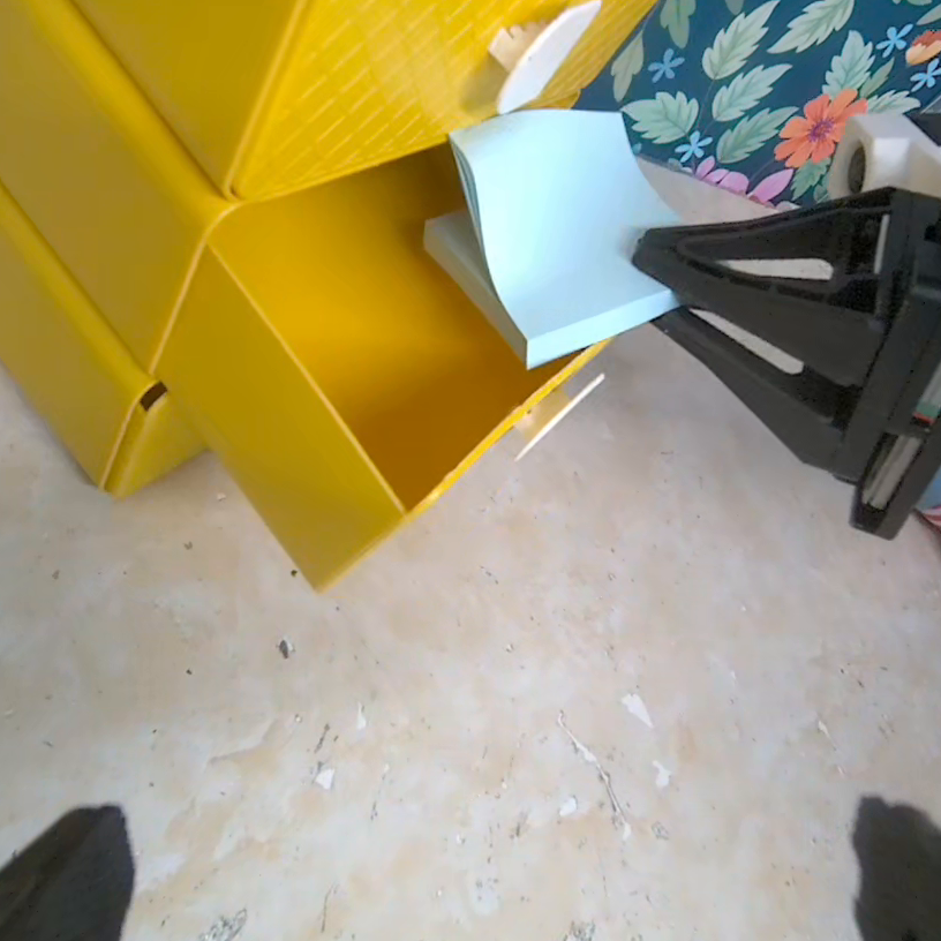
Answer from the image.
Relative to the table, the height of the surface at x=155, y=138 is 6.0 in.
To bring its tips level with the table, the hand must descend 7.8 in.
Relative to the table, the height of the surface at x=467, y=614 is 0.0 in.
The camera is 11.3 in above the table.
